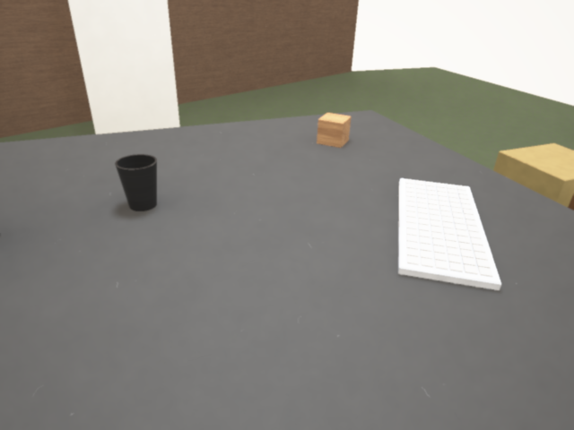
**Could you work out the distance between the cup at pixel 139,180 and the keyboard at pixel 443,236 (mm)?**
486

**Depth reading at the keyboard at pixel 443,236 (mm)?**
634

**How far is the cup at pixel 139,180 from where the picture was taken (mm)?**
664

